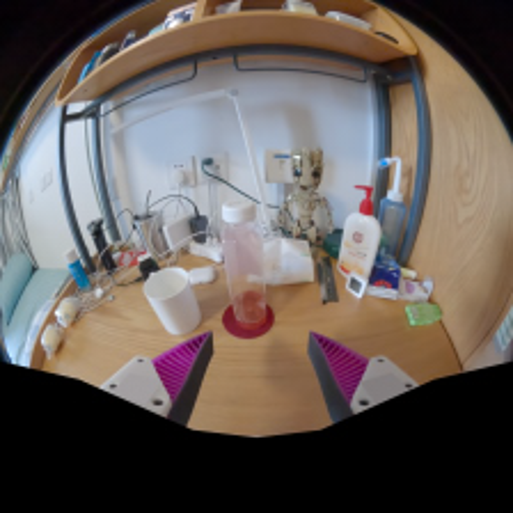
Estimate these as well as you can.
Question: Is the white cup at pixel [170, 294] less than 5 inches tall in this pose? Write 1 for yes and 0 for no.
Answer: 1

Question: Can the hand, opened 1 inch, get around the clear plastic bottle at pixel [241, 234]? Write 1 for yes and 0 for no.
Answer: 0

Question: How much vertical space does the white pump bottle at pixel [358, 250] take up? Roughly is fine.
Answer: Its top is 6 inches up.

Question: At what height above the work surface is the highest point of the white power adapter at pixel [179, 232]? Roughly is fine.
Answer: It reaches 4 inches.

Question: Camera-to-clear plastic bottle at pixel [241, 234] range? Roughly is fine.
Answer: 9 inches.

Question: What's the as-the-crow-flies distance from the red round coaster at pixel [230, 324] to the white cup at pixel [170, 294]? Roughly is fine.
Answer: About 5 inches, straight-line.

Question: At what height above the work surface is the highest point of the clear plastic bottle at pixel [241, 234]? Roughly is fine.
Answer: It reaches 8 inches.

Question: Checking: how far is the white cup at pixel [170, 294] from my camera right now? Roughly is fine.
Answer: It's 13 inches away.

